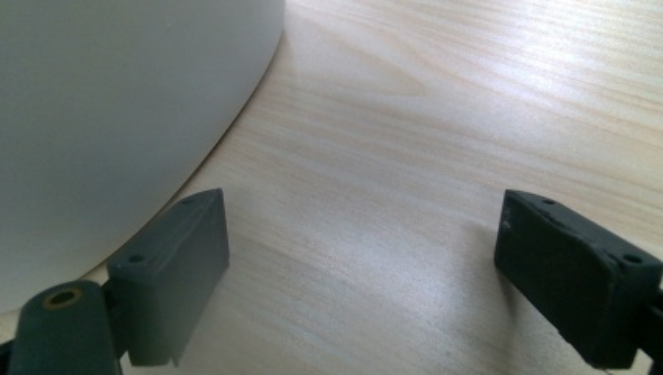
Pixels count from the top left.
Can you tell if the spot at (593, 55) is closer to the camera than the spot at (354, 349)? Yes or no?
no
The spot at (382, 46) is how far from the camera (millimetres)?
150
Under 130 mm from the camera, the spot at (610, 328)? Yes or no?
yes
whats closer to the camera the spot at (543, 286) or the spot at (479, 152)
spot at (543, 286)
